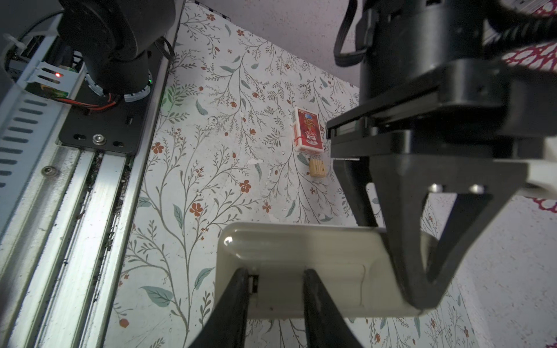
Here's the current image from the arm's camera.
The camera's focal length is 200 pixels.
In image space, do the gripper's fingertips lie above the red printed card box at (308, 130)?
no
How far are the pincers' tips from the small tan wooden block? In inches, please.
11.9 inches
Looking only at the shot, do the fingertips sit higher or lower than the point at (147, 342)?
higher
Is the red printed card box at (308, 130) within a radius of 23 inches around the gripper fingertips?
yes
